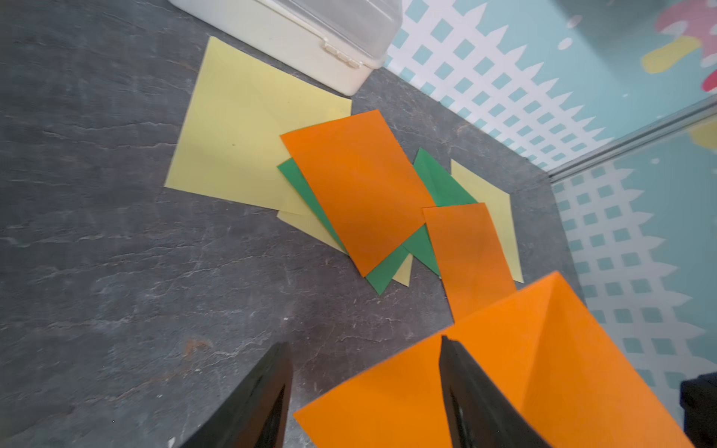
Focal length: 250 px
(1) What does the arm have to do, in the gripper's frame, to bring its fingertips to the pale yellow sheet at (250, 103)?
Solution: left by 0.133 metres, up by 0.067 metres, forward by 0.262 metres
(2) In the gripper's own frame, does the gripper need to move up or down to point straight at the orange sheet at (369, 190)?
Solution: down
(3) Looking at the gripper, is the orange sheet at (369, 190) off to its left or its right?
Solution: right
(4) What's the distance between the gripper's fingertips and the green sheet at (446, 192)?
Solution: around 0.397 metres
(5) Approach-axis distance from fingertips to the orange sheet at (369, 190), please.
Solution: around 0.269 metres
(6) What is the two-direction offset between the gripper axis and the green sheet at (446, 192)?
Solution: right by 0.153 metres, down by 0.077 metres
